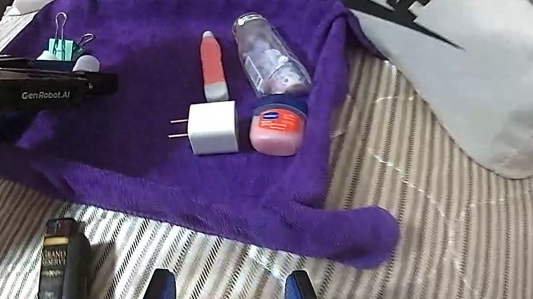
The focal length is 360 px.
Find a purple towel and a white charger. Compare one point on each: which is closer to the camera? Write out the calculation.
Purple towel: at (106, 153), depth ≈ 23.9 cm
White charger: at (211, 121), depth ≈ 20.7 cm
Depths: 20.7 < 23.9
Closer: white charger
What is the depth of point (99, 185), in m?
0.188
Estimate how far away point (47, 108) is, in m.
0.185
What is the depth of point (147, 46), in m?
0.299
